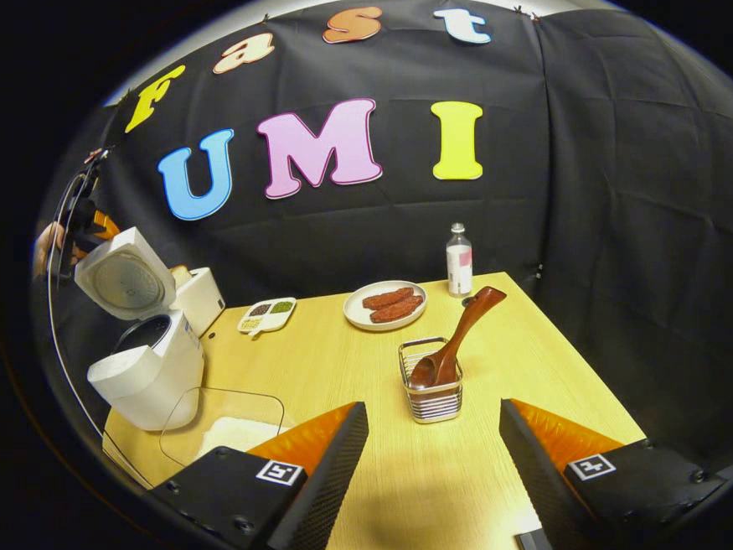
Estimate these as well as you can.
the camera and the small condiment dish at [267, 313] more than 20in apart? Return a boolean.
True
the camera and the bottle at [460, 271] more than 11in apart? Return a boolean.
True
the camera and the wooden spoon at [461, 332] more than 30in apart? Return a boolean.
False
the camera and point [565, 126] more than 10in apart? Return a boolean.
True
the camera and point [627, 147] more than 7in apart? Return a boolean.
True
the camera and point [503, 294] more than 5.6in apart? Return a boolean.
True
